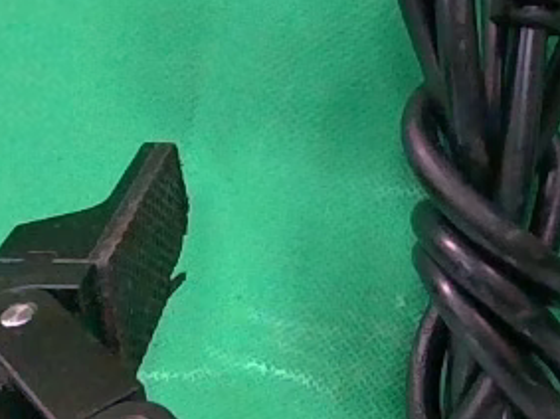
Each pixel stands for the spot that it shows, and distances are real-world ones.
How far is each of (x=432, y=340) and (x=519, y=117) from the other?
4.6cm

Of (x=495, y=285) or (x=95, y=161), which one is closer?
(x=495, y=285)

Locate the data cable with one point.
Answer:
(497, 236)

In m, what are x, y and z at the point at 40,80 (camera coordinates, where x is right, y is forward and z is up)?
(-0.048, 0.181, 0.027)

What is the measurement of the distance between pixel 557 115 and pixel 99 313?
0.074m

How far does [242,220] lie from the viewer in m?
0.171

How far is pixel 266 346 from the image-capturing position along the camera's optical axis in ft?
0.574

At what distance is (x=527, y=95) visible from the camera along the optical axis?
124mm

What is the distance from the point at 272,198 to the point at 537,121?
0.059 metres

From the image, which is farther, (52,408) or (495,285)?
(495,285)

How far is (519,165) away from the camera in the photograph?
5.03 inches

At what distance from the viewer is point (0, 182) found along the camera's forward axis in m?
0.189

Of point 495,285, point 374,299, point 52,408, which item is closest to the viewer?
point 52,408

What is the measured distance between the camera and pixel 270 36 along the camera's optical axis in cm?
16.2

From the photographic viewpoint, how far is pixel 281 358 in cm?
17.4

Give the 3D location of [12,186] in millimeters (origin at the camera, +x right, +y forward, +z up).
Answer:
(-54, 188, 5)

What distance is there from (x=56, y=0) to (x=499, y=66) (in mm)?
94

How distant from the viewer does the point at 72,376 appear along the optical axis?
3.97 inches
